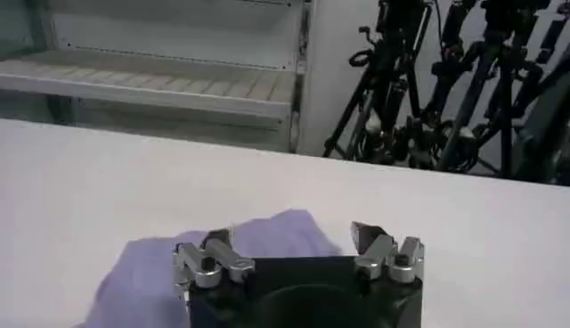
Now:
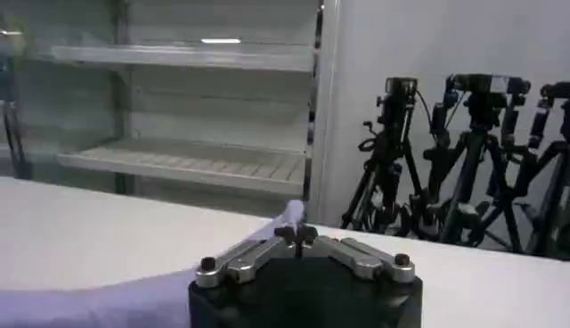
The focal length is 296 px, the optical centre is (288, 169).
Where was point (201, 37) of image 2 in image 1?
out of view
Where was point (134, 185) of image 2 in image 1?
[76, 111]
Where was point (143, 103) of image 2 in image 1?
[68, 0]
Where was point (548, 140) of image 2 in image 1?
[559, 54]
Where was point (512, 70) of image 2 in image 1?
out of view
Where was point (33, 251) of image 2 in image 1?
out of view
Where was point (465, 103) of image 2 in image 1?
[482, 4]
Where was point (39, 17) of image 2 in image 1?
out of view
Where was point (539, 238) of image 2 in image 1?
[527, 162]
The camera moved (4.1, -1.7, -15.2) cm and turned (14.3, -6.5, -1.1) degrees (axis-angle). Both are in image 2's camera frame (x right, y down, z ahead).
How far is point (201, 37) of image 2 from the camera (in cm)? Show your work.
Match in image 1: out of view, so can't triangulate
Depth by eye ~ 124.3 cm
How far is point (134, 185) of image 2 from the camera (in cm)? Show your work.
Match in image 1: (76, 111)
Lens distortion: small
Corrected for the turn = (76, 111) rotated by (-14.3, 6.5, 1.1) degrees = (127, 184)
Shift in x = 127 - 134 = -7 px, too small to triangulate
Depth by eye ~ 142.6 cm
